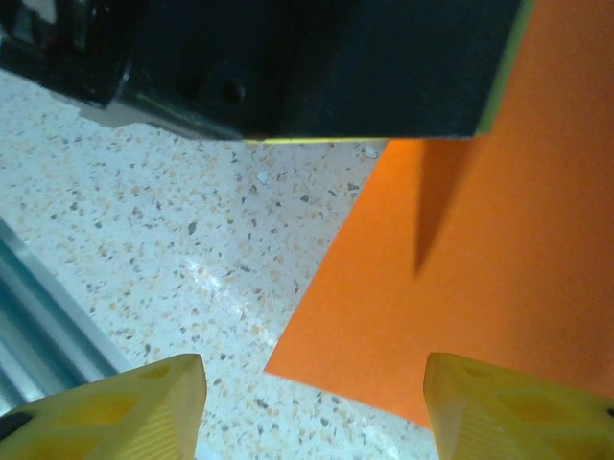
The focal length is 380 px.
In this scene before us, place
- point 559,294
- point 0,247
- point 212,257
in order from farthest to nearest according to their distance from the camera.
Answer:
point 0,247 > point 212,257 > point 559,294

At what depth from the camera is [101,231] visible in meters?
0.17

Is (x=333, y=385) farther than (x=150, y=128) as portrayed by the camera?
No

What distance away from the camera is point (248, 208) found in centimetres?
14.5

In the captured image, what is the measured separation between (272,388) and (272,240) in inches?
2.19

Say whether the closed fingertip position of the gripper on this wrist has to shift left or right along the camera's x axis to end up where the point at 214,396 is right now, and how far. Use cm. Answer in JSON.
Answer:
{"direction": "left", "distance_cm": 3.8}

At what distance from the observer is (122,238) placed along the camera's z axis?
0.531 ft

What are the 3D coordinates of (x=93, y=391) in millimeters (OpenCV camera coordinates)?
(-42, 31, 72)

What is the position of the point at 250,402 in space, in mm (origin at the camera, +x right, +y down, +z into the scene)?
(-22, 64, 142)

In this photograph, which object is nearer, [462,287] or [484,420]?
[484,420]

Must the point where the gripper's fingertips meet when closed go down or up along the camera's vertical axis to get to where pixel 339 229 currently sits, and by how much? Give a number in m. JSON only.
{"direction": "up", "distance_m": 0.036}

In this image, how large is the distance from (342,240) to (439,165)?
4.2 cm

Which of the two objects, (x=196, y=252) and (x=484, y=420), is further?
(x=196, y=252)

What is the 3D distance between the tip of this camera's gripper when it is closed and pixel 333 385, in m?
0.05

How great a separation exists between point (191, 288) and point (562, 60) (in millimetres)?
152

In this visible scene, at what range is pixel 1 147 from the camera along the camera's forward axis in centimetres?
18.4

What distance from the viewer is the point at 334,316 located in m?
0.13

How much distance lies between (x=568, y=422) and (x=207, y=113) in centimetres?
7.3

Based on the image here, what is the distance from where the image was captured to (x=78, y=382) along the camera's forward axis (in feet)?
0.56

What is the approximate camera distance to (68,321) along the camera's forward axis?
0.17 m

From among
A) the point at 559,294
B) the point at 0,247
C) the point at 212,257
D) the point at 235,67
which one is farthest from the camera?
the point at 0,247

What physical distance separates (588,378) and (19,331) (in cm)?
23.5

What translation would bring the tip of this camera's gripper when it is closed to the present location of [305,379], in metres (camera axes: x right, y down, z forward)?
(-0.002, 0.019, 0.044)

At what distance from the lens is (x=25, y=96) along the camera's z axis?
0.594ft

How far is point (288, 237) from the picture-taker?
14.0 cm

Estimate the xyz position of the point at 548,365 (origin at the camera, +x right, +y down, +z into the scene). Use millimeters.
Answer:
(74, 41, 115)

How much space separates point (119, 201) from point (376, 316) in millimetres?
119
